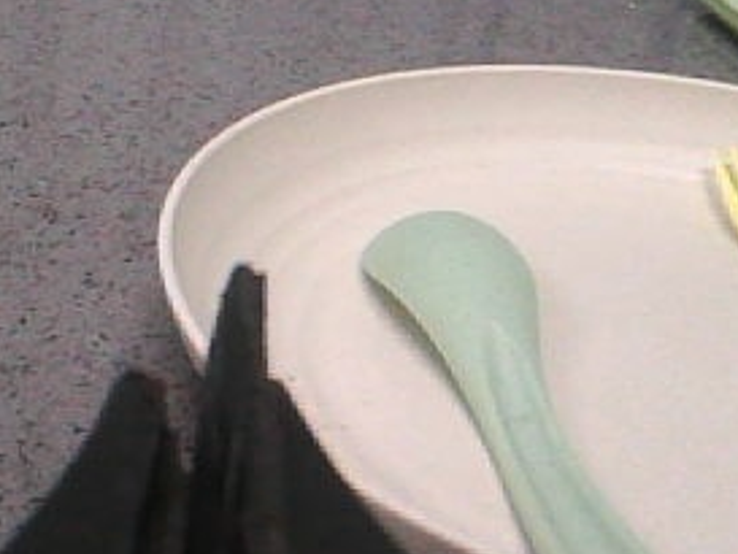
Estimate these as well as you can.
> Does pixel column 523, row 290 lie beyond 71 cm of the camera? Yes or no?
No.
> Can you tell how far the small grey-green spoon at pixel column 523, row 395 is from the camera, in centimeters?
27 cm.
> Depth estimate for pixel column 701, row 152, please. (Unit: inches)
15 in.
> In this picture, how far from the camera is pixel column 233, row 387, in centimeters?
12 cm.
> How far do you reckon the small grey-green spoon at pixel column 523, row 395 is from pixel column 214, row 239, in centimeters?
8 cm.
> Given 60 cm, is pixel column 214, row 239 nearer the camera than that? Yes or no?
Yes.
